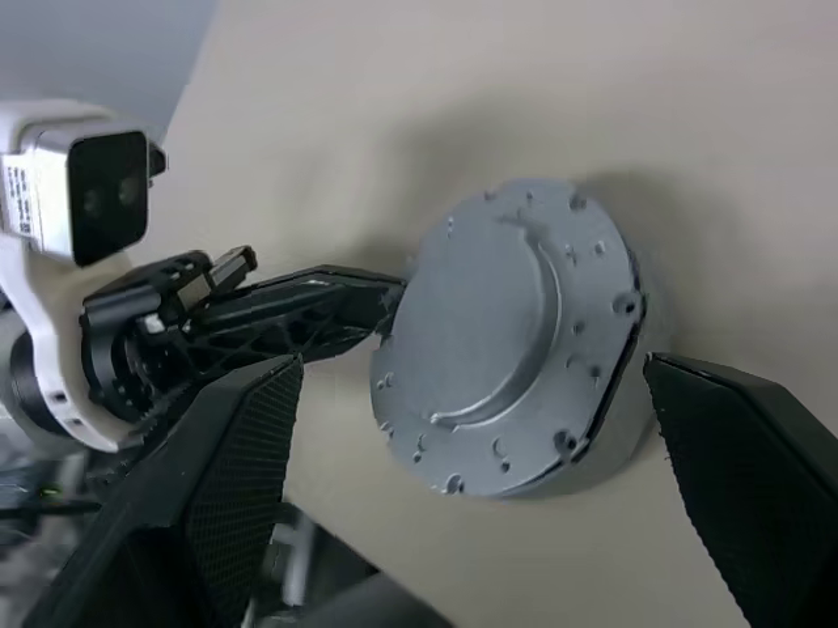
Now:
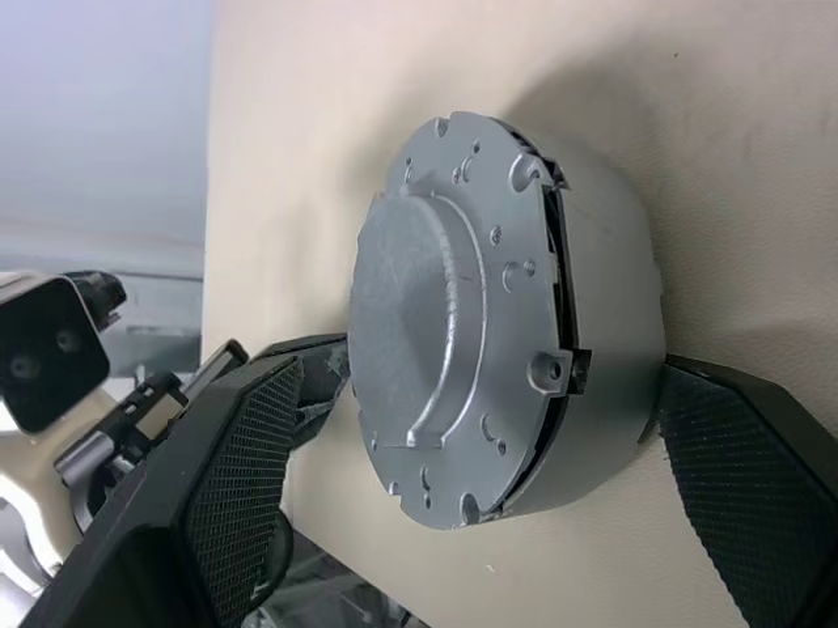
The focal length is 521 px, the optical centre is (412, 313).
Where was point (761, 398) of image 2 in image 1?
on the gripper
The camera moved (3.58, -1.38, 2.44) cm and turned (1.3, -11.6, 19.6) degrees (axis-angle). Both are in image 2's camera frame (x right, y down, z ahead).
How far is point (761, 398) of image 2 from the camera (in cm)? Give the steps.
Same point in image 1: it moves with the camera, so can't triangulate
Estimated depth: about 7.2 cm
